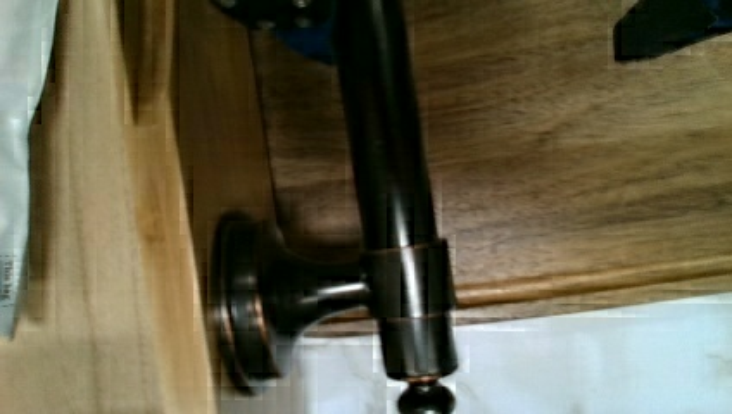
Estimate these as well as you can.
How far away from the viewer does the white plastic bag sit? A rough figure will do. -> 0.24 meters.
